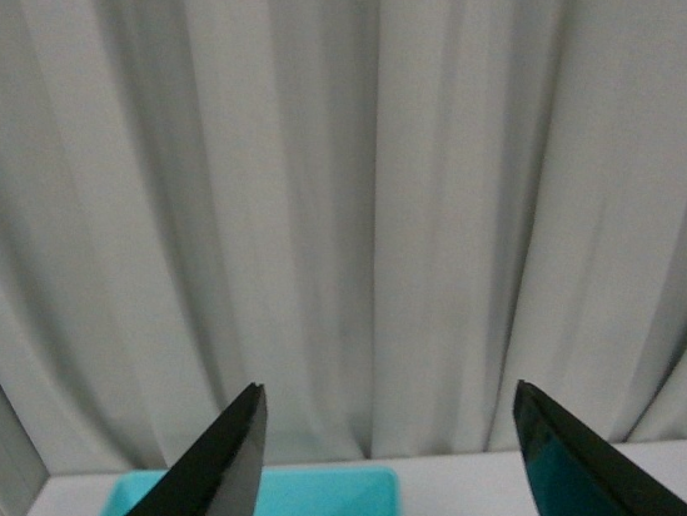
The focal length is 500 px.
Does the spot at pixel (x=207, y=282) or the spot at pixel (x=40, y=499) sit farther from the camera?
The spot at pixel (x=40, y=499) lies farther out.
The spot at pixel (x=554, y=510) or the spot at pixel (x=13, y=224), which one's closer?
That's the spot at pixel (x=554, y=510).
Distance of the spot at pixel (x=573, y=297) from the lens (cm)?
Approximately 42.4 centimetres.
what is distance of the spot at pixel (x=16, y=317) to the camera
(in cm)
41.6 centimetres.
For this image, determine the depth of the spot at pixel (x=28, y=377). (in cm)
46.3 centimetres from the camera.
